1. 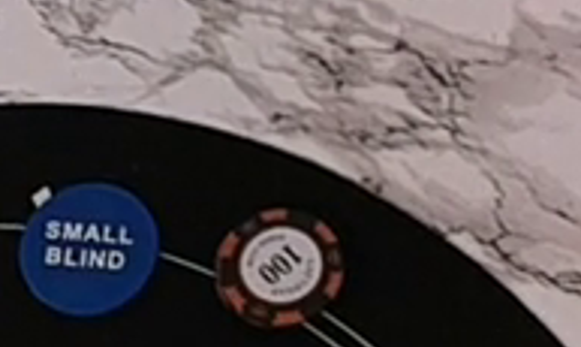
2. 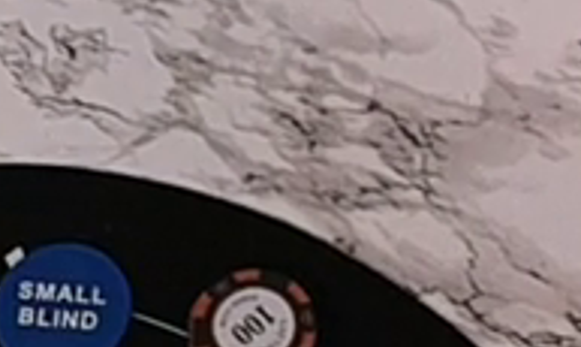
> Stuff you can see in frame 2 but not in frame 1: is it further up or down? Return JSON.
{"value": "up"}
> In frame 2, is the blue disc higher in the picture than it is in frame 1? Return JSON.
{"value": "no"}
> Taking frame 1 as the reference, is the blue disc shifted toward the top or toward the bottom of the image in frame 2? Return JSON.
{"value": "toward the bottom"}
